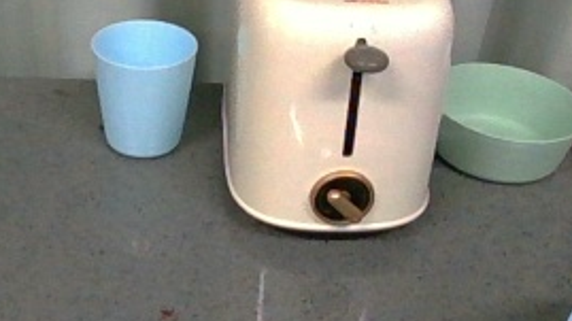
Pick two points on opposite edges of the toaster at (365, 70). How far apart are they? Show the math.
Physical size ≈ 12.6 cm
Opposite edges: (233, 61), (445, 76)
Size in the image = sqrt((445 - 233)^2 + (76 - 61)^2) = 213 px
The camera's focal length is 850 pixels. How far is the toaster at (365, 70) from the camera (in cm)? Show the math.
Depth = focal length * physical size / size in the image = 850 * 12.6 / 213 = 50.3 cm
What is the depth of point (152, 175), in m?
0.623
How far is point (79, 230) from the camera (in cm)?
56.5
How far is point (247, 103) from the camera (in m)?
0.525
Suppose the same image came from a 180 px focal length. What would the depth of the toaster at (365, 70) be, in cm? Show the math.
Depth = focal length * physical size / size in the image = 180 * 12.6 / 213 = 10.6 cm
